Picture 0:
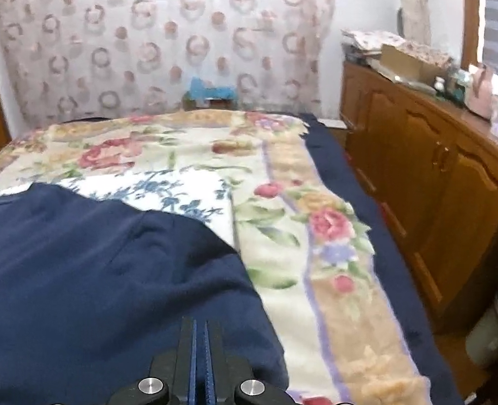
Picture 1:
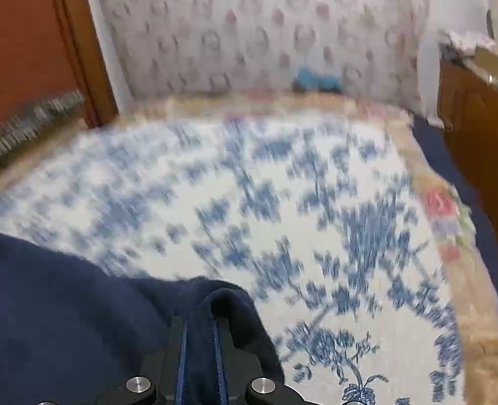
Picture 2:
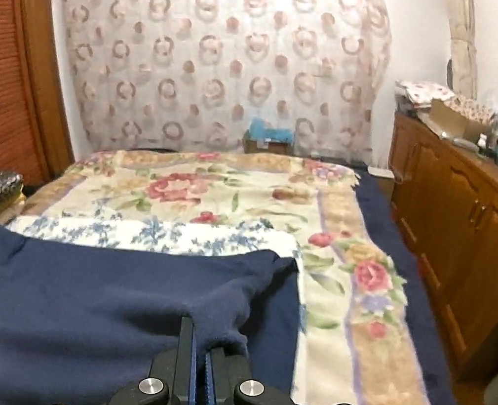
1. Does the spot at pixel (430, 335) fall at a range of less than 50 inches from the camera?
Yes
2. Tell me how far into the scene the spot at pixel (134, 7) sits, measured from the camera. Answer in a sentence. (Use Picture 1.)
Relative to the camera, the spot at pixel (134, 7) sits at a depth of 70.1 inches.
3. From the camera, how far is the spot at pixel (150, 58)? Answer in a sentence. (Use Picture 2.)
The distance between the lens and the spot at pixel (150, 58) is 74.0 inches.
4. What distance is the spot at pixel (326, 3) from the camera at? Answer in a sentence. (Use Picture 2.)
Looking through the camera, the spot at pixel (326, 3) is about 64.1 inches away.
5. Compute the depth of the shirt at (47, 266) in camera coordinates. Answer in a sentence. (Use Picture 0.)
The camera depth at the shirt at (47, 266) is 7.8 inches.
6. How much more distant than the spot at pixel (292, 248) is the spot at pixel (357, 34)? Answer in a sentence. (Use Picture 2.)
Relative to the spot at pixel (292, 248), the spot at pixel (357, 34) is further back by 50.7 inches.
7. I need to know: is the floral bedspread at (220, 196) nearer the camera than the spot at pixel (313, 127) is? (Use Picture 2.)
Yes
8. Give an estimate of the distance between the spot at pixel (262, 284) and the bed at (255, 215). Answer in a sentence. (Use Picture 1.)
Going straight from the spot at pixel (262, 284) to the bed at (255, 215) covers 2.9 inches.
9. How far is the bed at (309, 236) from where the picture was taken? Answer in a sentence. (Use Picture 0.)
The camera sees the bed at (309, 236) at a depth of 26.5 inches.
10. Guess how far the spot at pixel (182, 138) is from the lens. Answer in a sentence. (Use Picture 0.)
The z-distance from the camera to the spot at pixel (182, 138) is 43.8 inches.
